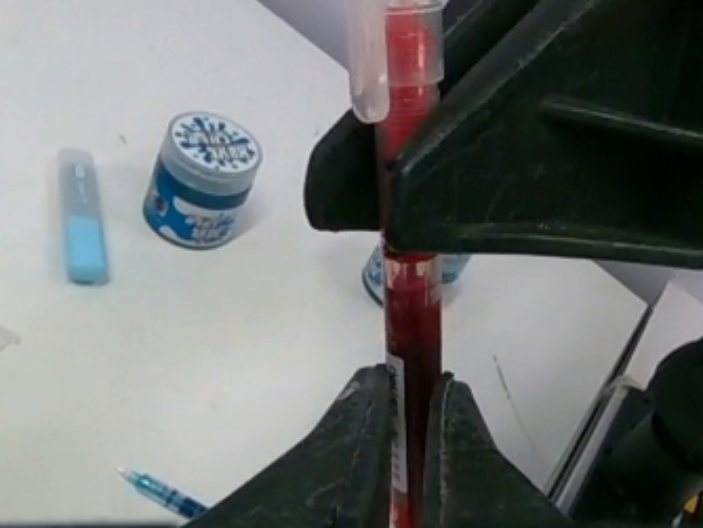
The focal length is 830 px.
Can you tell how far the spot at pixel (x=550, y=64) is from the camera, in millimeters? around 125mm
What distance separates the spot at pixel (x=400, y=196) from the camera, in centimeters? around 11.6cm
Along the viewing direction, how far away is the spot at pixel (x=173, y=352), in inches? around 20.4in
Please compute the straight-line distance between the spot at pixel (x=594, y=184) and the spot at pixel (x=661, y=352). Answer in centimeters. around 62.8cm
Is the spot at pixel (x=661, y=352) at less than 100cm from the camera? yes
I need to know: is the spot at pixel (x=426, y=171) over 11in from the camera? no
